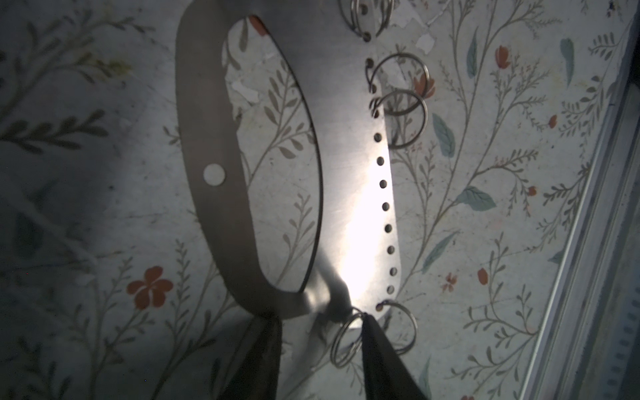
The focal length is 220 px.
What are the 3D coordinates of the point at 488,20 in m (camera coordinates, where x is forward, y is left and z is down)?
(0.121, -0.091, -0.091)

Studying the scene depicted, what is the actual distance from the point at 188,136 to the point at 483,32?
0.155 m

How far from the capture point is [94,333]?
0.078 m

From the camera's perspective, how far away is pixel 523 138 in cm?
13.6

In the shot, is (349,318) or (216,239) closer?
(216,239)

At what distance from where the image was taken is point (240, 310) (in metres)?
0.093

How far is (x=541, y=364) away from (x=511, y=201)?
0.121m

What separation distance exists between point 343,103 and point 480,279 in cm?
12.5

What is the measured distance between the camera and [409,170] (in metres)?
0.113

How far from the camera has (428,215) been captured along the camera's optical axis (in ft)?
0.390

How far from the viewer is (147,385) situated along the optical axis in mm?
84

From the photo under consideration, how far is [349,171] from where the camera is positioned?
3.98 inches

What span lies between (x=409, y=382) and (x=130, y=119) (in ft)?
0.381

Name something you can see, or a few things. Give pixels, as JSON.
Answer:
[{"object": "keyring", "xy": [426, 117]}]

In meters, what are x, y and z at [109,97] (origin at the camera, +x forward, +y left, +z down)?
(0.074, 0.070, -0.032)

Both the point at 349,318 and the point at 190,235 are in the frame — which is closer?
the point at 190,235

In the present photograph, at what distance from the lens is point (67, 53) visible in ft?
0.230

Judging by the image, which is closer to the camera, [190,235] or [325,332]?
[190,235]
